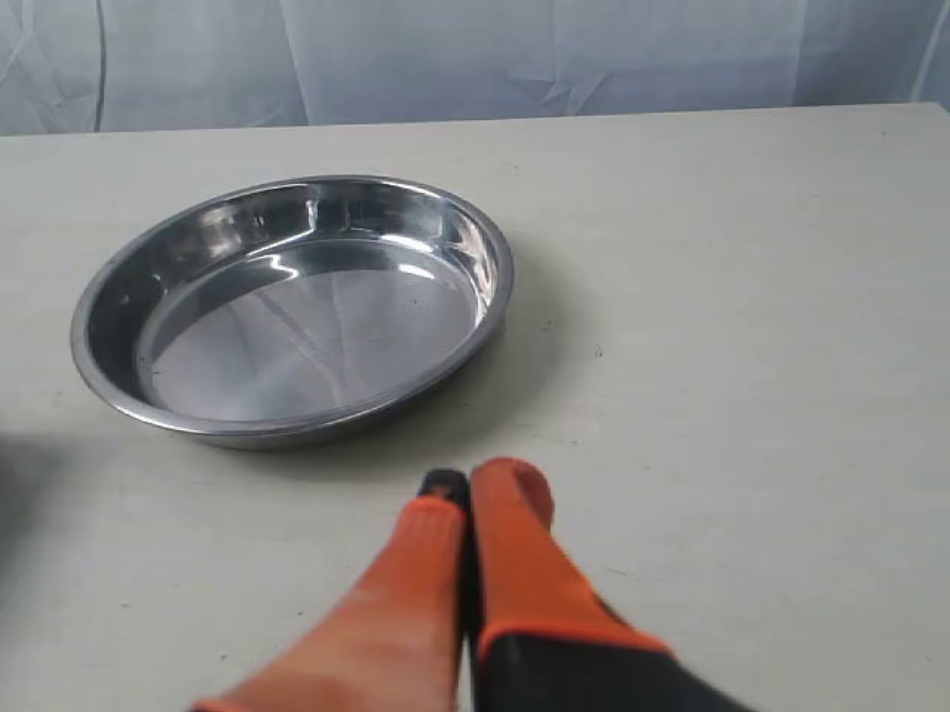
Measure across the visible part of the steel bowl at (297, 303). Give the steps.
True span ≈ 22.4 cm
Edge pixels: (80, 372), (509, 249)
Span in the image = sqrt((509 - 80)^2 + (372 - 249)^2) = 446 px
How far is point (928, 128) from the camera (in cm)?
57.8
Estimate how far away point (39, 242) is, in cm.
51.3
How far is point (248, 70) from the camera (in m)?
0.70
